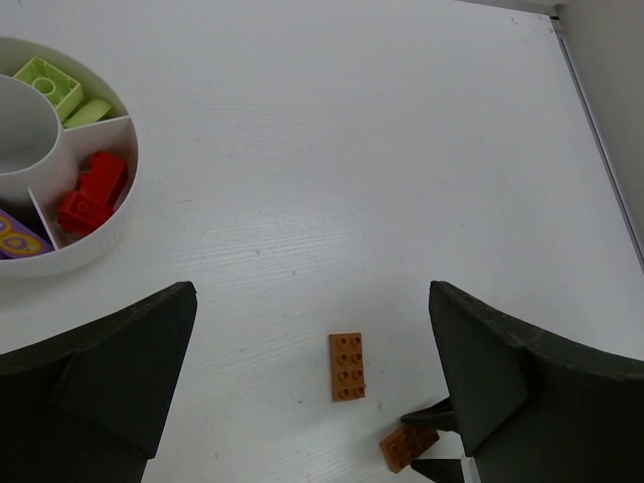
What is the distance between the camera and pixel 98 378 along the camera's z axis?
0.288ft

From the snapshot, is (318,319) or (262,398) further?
(318,319)

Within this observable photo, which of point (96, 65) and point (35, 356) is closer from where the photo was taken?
point (35, 356)

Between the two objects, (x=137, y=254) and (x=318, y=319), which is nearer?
(x=137, y=254)

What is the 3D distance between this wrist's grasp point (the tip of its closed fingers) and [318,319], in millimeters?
252

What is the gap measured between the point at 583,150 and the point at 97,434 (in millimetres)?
782

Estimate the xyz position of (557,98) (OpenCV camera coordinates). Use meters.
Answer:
(0.398, -0.254, 0.666)

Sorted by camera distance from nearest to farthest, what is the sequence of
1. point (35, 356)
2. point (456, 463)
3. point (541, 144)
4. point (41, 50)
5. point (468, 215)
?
point (35, 356) → point (41, 50) → point (456, 463) → point (468, 215) → point (541, 144)

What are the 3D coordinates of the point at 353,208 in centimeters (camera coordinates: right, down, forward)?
(3.2, -4.3, 44.1)

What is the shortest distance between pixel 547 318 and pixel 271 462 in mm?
409

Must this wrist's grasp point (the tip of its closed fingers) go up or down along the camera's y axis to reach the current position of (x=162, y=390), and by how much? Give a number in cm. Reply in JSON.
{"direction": "down", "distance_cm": 2.9}

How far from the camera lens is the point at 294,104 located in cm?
44.0

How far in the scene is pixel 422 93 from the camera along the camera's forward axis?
0.528 metres

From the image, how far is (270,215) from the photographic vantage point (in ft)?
1.306

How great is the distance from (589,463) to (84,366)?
0.097 meters

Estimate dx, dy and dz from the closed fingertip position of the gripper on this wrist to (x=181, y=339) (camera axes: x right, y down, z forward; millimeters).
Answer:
(-45, 16, -11)

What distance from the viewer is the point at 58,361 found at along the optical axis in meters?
0.076

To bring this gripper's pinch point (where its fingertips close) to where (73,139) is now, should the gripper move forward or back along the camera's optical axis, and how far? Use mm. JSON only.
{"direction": "forward", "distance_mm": 109}

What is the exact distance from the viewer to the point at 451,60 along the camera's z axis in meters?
0.569

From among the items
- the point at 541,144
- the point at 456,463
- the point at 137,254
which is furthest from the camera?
the point at 541,144

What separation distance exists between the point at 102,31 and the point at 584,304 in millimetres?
689

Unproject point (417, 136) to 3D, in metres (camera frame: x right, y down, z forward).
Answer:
(0.119, -0.143, 0.506)

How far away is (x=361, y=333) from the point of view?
1.349ft

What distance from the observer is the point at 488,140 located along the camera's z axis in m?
0.563

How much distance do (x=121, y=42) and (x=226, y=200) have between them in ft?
0.597

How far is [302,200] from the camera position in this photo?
1.367 feet

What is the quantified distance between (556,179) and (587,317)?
214mm
